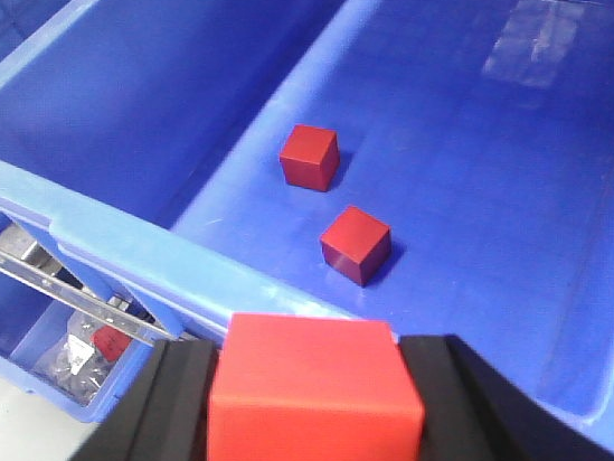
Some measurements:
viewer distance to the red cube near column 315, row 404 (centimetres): 8.4
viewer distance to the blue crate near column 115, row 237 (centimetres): 23.6
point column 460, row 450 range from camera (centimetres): 8.1
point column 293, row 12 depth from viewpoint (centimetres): 53.1
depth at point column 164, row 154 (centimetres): 44.2
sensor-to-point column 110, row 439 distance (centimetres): 8.0
